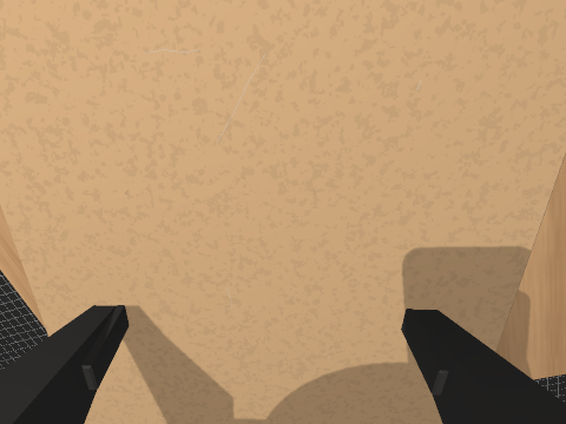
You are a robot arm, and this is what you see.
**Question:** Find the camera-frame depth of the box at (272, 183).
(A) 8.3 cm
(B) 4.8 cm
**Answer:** A

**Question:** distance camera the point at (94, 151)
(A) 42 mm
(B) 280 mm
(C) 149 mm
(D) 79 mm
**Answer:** D

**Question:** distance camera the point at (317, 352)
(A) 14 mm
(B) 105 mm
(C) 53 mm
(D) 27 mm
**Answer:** B

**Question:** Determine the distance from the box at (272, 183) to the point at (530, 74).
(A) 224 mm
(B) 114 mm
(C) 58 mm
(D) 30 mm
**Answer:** C

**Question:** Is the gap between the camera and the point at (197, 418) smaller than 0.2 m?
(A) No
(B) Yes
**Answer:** B

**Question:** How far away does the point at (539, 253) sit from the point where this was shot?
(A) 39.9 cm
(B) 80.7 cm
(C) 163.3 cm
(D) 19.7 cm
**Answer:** D

